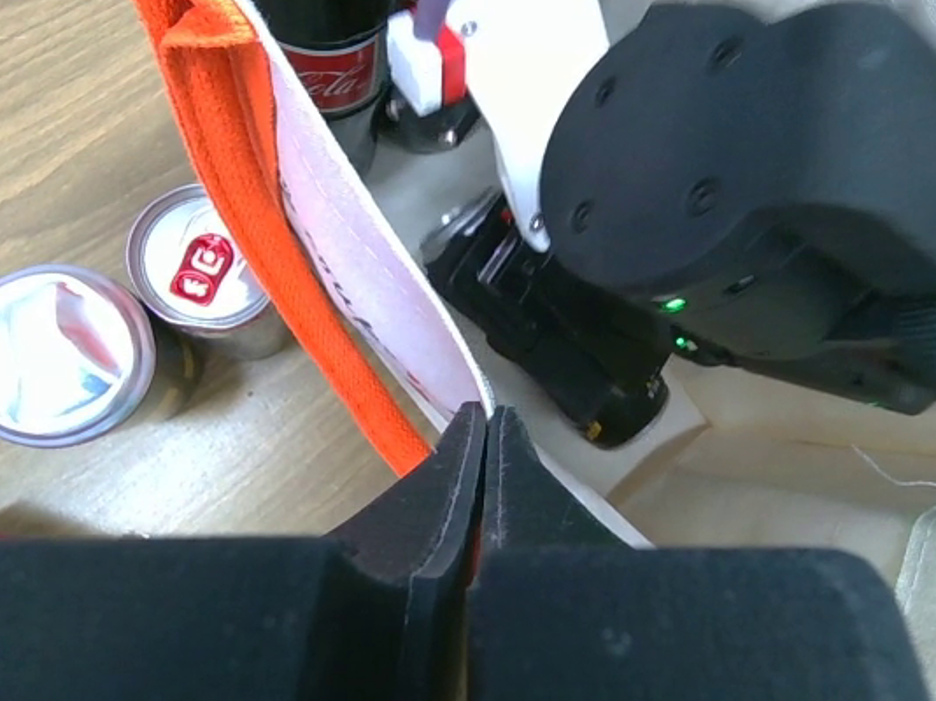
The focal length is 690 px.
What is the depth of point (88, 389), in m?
0.21
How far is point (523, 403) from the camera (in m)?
0.39
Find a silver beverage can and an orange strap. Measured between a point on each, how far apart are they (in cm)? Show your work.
Silver beverage can: pixel (62, 360), depth ≈ 20.4 cm
Orange strap: pixel (212, 62), depth ≈ 14.0 cm
Gap in the image plane ≈ 9.8 cm
Depth gap = 20.4 - 14.0 = 6.4 cm
Distance = √(gap in the image plane² + depth gap²) = √(9.8² + 6.4²) = 11.7 cm
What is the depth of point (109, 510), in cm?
33.4
